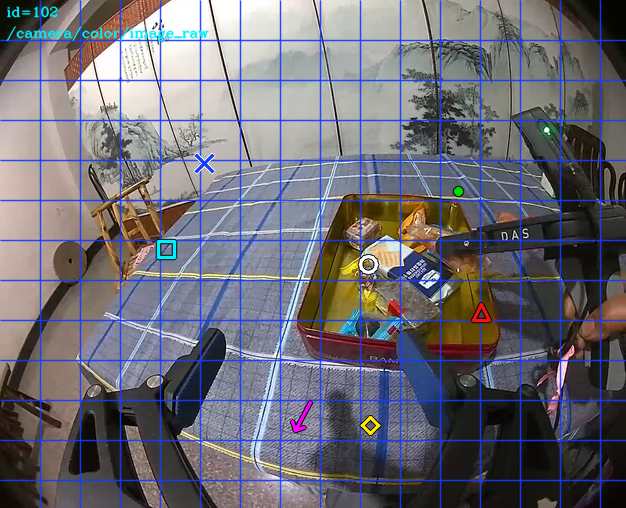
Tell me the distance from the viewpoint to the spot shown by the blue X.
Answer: 1.267 m.
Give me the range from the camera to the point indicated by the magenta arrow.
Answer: 0.168 m.
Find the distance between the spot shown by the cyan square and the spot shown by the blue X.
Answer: 1.083 m.
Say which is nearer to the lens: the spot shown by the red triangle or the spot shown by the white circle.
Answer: The spot shown by the red triangle.
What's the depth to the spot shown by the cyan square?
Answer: 0.428 m.
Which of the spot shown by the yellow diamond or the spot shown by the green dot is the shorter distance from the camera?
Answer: The spot shown by the yellow diamond.
